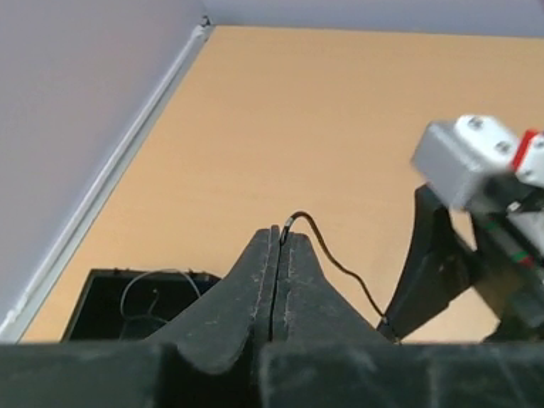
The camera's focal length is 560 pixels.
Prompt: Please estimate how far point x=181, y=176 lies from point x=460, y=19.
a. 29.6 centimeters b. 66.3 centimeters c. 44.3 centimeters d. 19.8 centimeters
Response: c. 44.3 centimeters

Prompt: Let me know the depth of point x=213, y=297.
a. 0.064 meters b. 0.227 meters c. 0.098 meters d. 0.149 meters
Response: c. 0.098 meters

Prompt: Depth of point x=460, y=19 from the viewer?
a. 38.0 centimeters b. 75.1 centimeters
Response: b. 75.1 centimeters

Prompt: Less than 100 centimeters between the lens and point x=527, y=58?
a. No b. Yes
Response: b. Yes

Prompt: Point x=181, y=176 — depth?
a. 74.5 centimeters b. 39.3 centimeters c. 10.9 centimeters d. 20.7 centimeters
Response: a. 74.5 centimeters

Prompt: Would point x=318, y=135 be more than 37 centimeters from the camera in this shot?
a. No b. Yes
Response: b. Yes

